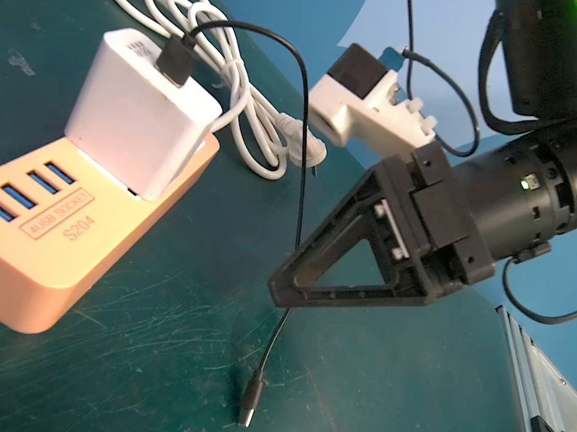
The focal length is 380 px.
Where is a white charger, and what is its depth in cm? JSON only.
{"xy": [138, 124], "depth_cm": 16.1}
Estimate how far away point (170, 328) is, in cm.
18.4
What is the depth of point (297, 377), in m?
0.223
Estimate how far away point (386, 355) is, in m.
0.300
